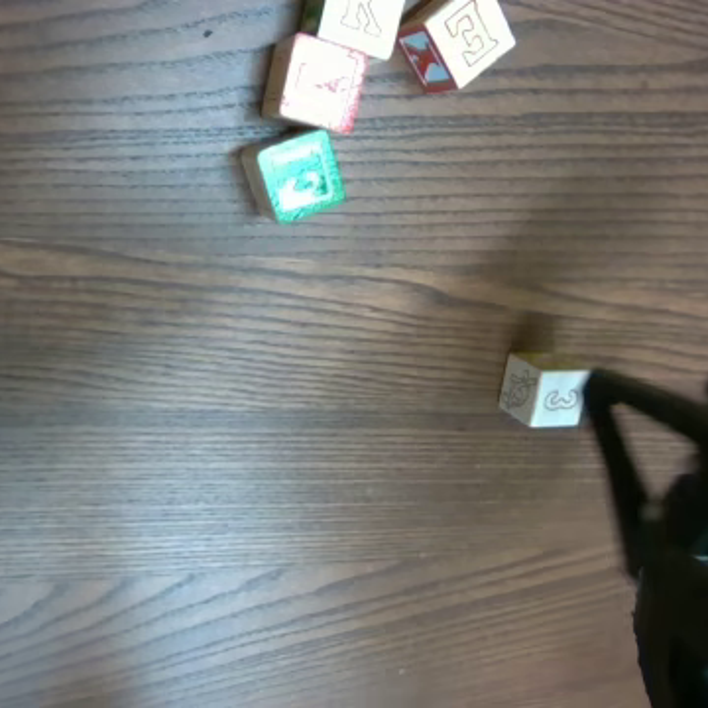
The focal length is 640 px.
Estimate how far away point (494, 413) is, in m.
0.347
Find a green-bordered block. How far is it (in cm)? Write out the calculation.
Location: (294, 168)
Endpoints: (282, 141), (306, 216)
Span in the image = sqrt((306 - 282)**2 + (216 - 141)**2) = 79 px
Physical span ~ 3.0 cm
Distance from the camera = focal length * physical span / span in the image = 640 * 3.0 / 79 = 24.3 cm
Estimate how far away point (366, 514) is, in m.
0.345
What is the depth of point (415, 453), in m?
0.341
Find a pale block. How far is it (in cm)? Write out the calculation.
Location: (319, 67)
Endpoints: (269, 71), (358, 91)
Span in the image = sqrt((358 - 269)**2 + (91 - 71)**2) = 91 px
Physical span ~ 3.5 cm
Distance from the camera = focal length * physical span / span in the image = 640 * 3.5 / 91 = 24.6 cm
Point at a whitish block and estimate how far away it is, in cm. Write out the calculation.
Location: (541, 390)
Endpoints: (537, 425), (550, 355)
Span in the image = sqrt((550 - 537)**2 + (425 - 355)**2) = 71 px
Physical span ~ 3.6 cm
Distance from the camera = focal length * physical span / span in the image = 640 * 3.6 / 71 = 32.5 cm
